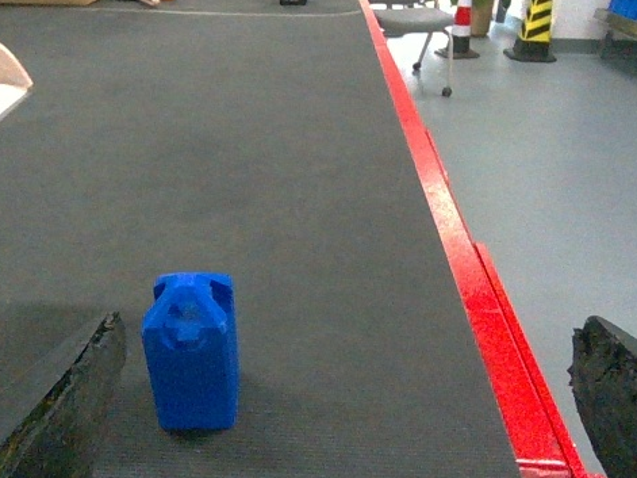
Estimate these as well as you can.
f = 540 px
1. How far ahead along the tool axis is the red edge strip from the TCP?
11.3 cm.
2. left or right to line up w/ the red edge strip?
Right.
